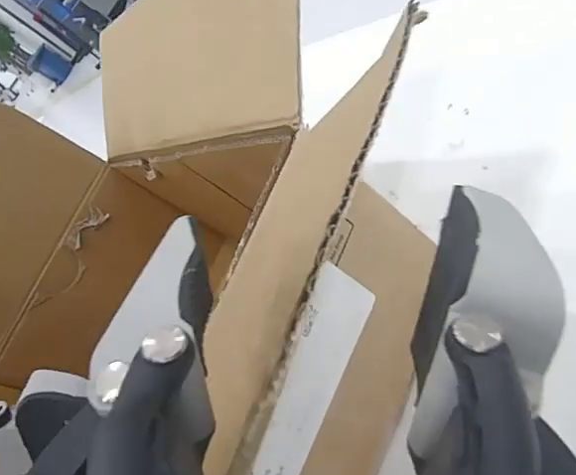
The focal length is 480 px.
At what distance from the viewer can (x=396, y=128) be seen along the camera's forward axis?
0.436 metres

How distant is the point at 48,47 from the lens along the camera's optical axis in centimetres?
577.7

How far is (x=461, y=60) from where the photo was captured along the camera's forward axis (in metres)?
0.413

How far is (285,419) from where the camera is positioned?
24.3cm

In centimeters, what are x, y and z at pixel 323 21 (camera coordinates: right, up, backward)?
(14.0, 94.6, -207.3)

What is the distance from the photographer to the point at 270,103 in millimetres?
243

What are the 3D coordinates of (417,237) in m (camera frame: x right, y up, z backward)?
(0.079, -0.001, -0.294)

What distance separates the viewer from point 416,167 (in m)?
0.394

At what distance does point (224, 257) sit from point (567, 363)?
1.184 ft

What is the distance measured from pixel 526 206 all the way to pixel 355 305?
13.9cm

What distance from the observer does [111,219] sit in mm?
492

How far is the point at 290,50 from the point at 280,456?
0.663ft

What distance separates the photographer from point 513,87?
0.356 m

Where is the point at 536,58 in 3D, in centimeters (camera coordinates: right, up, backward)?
(19.2, 13.9, -35.2)

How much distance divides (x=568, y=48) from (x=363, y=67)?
0.232 meters

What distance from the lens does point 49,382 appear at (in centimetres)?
16.9

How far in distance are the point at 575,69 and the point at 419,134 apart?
132mm
